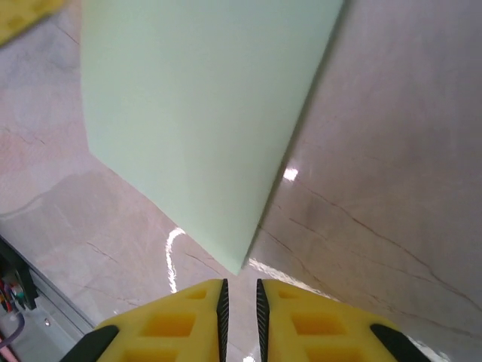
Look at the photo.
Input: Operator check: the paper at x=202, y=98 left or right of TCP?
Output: Left, judging by the image.
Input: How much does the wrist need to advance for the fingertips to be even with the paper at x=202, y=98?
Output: About 25 mm along the axis.
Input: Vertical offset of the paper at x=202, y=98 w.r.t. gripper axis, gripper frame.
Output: About 55 mm up.
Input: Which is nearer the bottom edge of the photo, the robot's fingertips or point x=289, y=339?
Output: Point x=289, y=339 is nearer the bottom of the photo than the robot's fingertips.
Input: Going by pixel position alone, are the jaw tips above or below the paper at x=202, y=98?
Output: In the photo, the jaw tips are below the paper at x=202, y=98.
